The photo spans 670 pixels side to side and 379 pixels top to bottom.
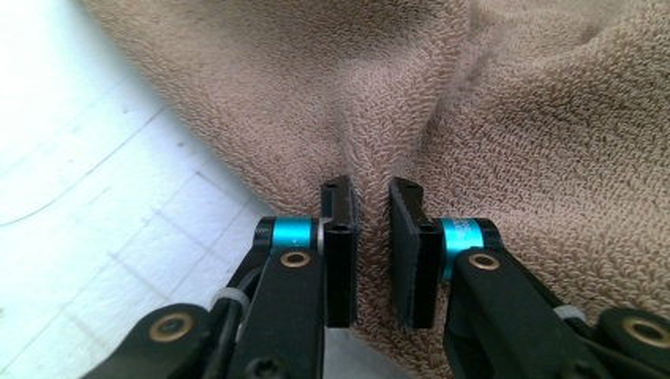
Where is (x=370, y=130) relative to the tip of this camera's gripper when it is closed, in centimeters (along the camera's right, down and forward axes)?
(0.1, -2.6, -0.6)

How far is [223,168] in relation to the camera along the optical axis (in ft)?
0.399

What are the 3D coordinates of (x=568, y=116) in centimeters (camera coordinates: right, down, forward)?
(7.8, -2.5, 11.5)

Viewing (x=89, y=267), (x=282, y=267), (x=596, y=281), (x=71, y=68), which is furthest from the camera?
(x=71, y=68)

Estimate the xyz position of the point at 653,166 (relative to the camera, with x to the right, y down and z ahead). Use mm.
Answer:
(98, -7, 105)

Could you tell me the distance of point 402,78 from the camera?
11.9 centimetres

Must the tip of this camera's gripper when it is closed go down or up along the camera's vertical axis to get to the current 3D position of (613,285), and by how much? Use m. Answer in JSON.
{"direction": "down", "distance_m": 0.018}

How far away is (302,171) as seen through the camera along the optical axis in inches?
4.19

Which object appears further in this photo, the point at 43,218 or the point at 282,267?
the point at 43,218

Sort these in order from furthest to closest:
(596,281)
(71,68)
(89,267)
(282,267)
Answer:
(71,68)
(89,267)
(596,281)
(282,267)

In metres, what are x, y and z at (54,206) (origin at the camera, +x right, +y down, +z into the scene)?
(-0.099, 0.006, 0.120)

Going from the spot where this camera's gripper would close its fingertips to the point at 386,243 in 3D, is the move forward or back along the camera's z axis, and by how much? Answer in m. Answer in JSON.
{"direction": "back", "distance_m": 0.020}

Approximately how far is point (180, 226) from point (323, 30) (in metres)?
0.095

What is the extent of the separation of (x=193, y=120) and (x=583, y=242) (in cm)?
12.5

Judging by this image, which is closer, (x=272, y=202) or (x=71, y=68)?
(x=272, y=202)

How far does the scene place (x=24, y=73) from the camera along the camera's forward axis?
0.145 meters

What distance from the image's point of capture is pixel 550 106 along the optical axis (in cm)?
11.6

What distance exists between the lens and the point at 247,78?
13.1cm

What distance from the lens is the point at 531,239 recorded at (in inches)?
3.80

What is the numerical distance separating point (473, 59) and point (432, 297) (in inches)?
4.03

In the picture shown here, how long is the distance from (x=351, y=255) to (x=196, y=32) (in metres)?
0.119

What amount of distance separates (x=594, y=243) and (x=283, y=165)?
92 millimetres

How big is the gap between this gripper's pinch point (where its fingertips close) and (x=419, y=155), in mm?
26

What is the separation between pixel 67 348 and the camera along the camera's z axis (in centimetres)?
10.0

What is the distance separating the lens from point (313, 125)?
119 mm

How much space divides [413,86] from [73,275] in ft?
0.421
